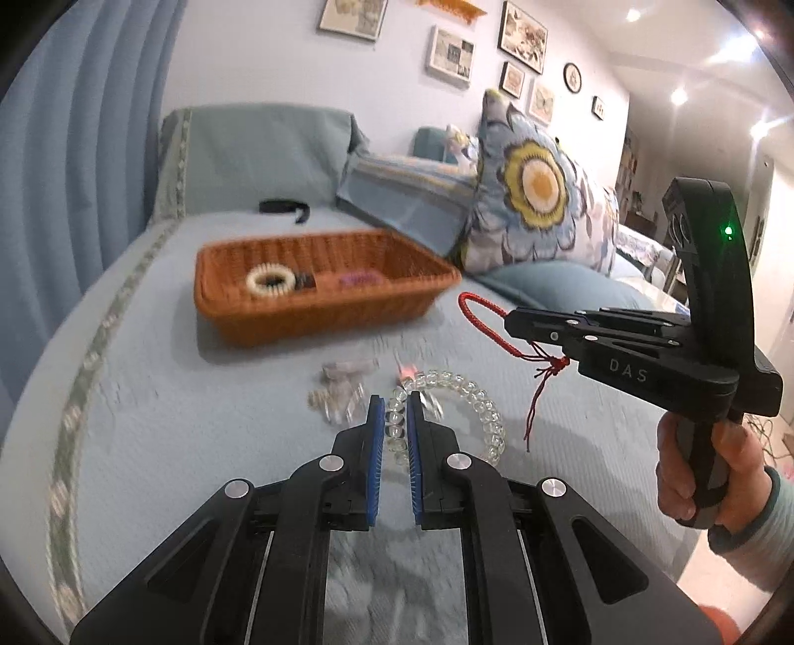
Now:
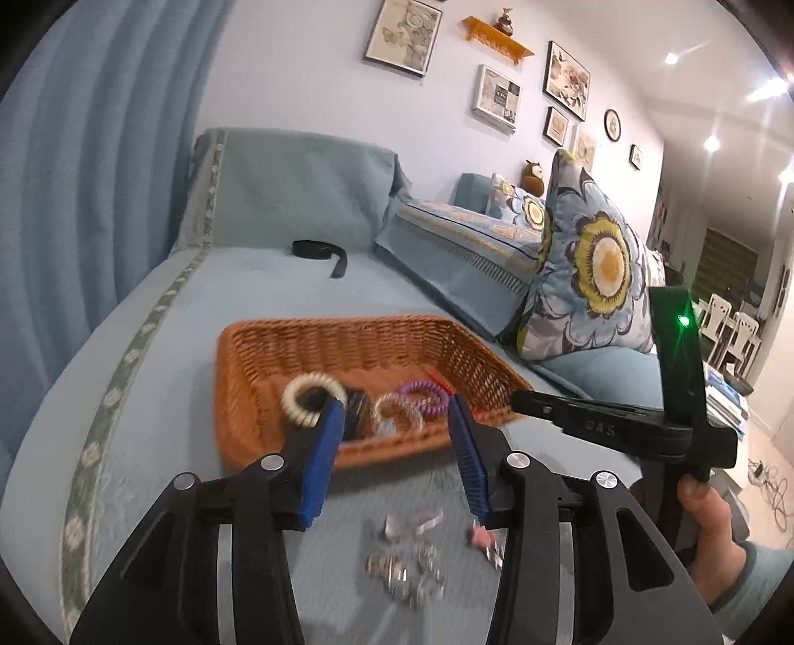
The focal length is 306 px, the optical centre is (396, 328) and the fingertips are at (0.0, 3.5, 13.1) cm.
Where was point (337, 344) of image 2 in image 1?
[293, 255]
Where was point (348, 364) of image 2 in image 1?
[303, 269]
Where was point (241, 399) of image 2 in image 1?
[213, 281]
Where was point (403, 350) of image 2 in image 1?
[349, 257]
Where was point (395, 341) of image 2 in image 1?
[342, 251]
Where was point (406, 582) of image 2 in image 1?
[341, 414]
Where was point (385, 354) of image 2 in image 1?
[334, 262]
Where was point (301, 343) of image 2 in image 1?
[263, 255]
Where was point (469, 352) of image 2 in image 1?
[405, 255]
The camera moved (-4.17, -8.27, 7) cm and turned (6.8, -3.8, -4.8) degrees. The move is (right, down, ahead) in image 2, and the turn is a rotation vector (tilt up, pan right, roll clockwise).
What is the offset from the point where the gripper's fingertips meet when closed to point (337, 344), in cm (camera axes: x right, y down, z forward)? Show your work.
In image 1: (293, 255)
Lens distortion: too large to triangulate
Estimated depth ~ 34.9 cm
Right of the camera = (x - centre x) * depth / focal length = (337 - 396) * 34.9 / 306 = -6.7 cm
Down from the camera = (y - centre y) * depth / focal length = (344 - 328) * 34.9 / 306 = 1.8 cm
Offset = (right, down, depth) - fingertips = (-6.7, 1.8, 34.9) - (0.0, 3.5, 13.1) = (-6.7, -1.7, 21.8) cm
Between the fingers? no
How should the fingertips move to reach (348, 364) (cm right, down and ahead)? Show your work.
In image 1: (303, 269)
Lens distortion: small
With the camera's turn undone = (303, 269) rotated by (-6.8, 3.8, 4.8) degrees = (330, 300)
Shift in y = 300 - 364 = -64 px
Pixels from centre = 300 - 328 = -28 px
Depth = (focal length * move down - pixels from centre * move ahead) / shift = (306 * (-8.27) - (-28) * 7) / (-64) = (-2530.62 - (-196)) / (-64) = -2334.62 / (-64) = 36.5 cm
Right of the camera = (x - centre x) * depth / focal length = (348 - 396) * 36.5 / 306 = -5.7 cm
Down from the camera = (y - centre y) * depth / focal length = (364 - 328) * 36.5 / 306 = 4.3 cm
Offset = (right, down, depth) - fingertips = (-5.7, 4.3, 36.5) - (0.0, 3.5, 13.1) = (-5.7, 0.8, 23.4) cm
Between the fingers? no
